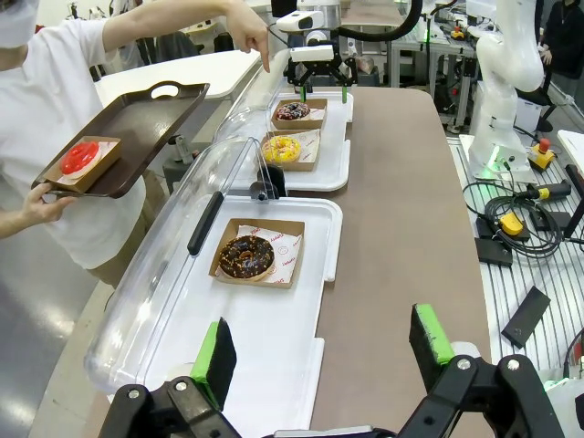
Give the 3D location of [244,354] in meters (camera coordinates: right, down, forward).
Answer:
(-0.068, 0.188, 0.447)

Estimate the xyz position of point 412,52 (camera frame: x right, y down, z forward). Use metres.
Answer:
(1.139, -1.602, 2.669)

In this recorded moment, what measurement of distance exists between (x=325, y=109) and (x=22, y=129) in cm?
76.2

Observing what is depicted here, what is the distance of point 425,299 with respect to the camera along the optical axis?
487 millimetres

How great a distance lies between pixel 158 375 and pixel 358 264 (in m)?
0.370

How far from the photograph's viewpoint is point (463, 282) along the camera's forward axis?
497mm

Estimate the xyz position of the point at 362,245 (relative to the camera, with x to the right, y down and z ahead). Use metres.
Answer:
(0.126, 0.040, 0.574)

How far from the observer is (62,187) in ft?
1.530

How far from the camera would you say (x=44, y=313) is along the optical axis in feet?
5.166

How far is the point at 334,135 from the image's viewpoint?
809 mm

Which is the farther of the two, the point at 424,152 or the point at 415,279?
the point at 424,152

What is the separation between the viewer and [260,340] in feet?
1.510

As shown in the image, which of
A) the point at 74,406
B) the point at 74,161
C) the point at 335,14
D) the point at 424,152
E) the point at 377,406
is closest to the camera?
the point at 377,406

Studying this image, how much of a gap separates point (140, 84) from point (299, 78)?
1.151 meters

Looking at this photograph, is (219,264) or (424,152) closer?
(219,264)

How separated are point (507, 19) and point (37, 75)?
1038 millimetres

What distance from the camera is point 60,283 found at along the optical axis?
1.728 meters

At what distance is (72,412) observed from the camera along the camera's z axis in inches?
45.71

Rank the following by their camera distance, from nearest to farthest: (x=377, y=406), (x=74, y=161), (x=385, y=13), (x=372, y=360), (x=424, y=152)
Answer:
(x=377, y=406) < (x=372, y=360) < (x=74, y=161) < (x=424, y=152) < (x=385, y=13)

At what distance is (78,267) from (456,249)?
2.112m

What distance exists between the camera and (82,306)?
5.259 ft

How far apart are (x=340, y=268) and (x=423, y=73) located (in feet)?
9.066

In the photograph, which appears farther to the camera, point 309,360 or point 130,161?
point 130,161
